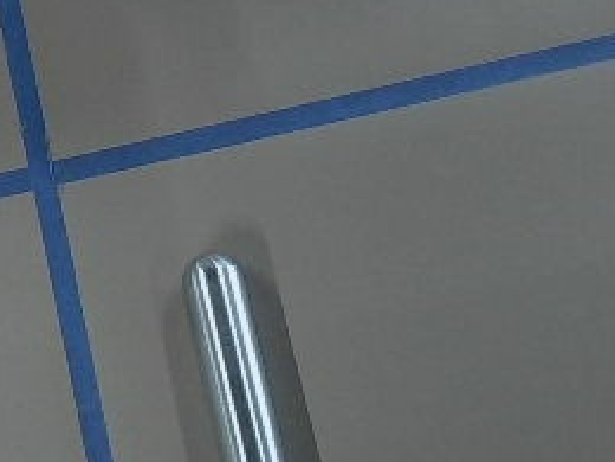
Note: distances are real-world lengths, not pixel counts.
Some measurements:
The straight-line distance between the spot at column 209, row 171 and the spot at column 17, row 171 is eight centimetres.
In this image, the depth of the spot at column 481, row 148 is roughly forty-four centimetres.
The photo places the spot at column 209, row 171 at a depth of forty-three centimetres.
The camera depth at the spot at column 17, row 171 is forty-three centimetres.
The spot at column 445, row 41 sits forty-four centimetres from the camera.
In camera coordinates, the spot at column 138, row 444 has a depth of forty-two centimetres.
